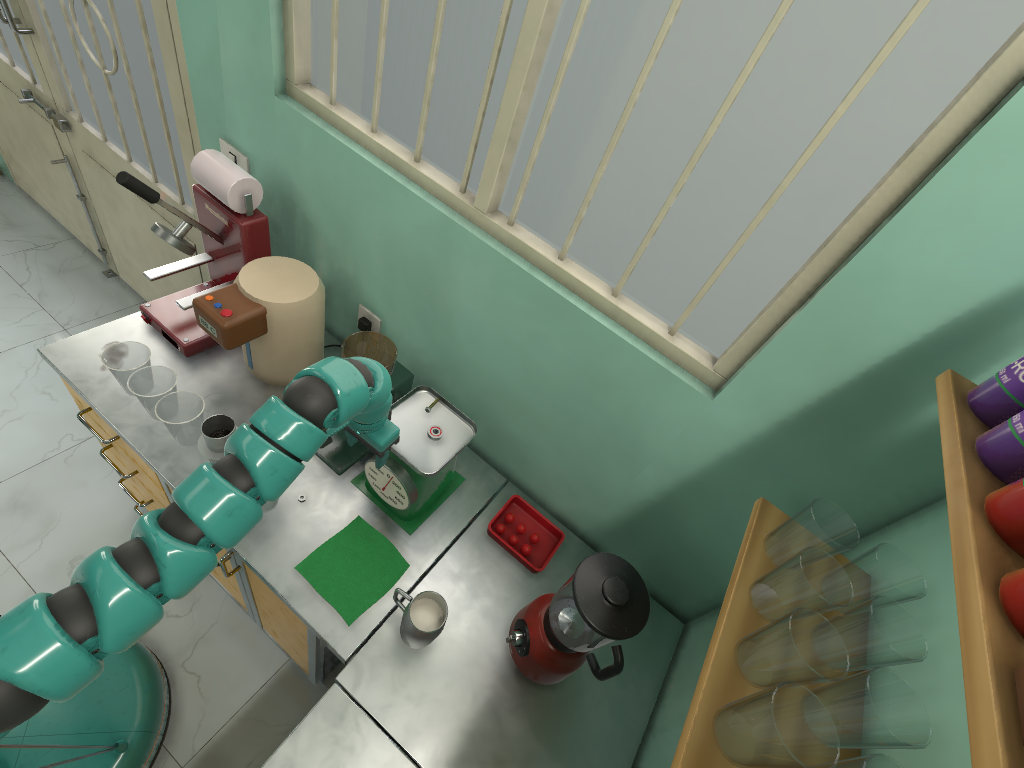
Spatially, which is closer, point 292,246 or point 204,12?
point 204,12

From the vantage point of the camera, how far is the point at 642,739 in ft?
3.42

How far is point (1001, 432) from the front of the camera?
0.44 meters

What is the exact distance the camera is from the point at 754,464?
892 millimetres

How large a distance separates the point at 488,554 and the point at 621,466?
408 millimetres

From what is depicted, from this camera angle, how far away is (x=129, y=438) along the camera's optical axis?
1112 mm

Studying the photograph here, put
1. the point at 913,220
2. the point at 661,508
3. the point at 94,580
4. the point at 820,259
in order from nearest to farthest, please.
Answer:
the point at 94,580 < the point at 913,220 < the point at 820,259 < the point at 661,508

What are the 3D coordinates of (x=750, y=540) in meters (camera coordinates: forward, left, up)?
(0.730, -0.368, -0.242)

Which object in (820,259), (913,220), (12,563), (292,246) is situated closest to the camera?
(913,220)

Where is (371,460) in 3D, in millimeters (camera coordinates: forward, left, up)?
(1089, 324, -176)

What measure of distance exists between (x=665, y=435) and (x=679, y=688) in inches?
22.77

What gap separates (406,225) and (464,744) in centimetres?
109.8

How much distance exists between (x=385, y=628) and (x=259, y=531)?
359mm

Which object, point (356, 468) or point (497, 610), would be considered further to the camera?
point (356, 468)

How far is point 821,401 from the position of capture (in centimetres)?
76.5

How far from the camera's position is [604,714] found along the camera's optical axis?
1.04m

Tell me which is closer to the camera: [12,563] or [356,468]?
[356,468]

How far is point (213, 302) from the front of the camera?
3.532 feet

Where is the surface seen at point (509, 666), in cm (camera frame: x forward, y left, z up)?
(104.6, 0.6, -62.5)

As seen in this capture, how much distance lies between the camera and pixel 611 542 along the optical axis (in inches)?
49.24

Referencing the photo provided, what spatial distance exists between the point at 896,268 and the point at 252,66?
1.36 m

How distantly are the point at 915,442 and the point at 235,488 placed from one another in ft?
3.10

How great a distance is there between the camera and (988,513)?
0.39 metres
